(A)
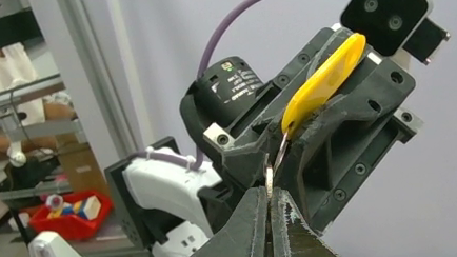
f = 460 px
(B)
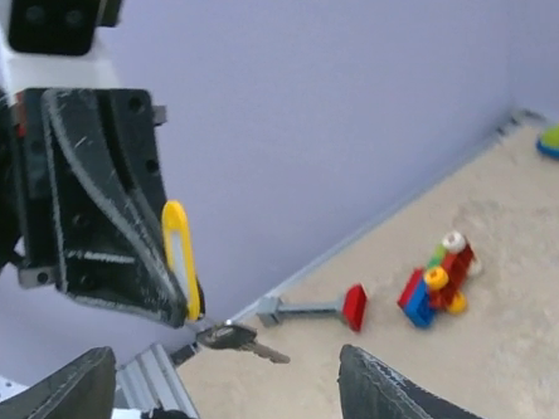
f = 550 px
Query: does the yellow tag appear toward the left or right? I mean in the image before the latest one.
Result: Right.
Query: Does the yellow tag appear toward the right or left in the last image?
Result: Left.
